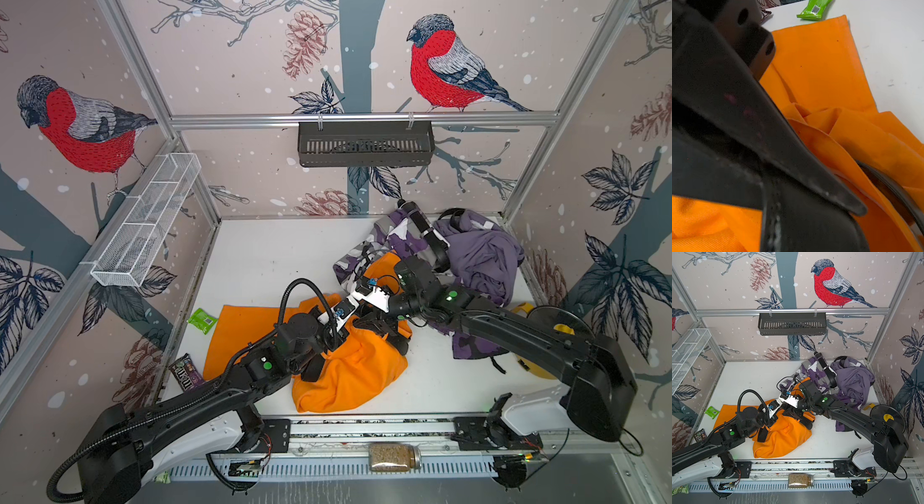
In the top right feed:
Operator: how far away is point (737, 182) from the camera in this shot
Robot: 6.7 centimeters
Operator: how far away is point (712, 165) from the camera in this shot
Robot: 6.5 centimeters
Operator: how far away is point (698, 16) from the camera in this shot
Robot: 6.4 centimeters
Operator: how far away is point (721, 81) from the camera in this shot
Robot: 6.5 centimeters
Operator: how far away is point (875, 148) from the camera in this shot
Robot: 24.0 centimeters
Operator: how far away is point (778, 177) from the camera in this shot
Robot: 7.0 centimeters
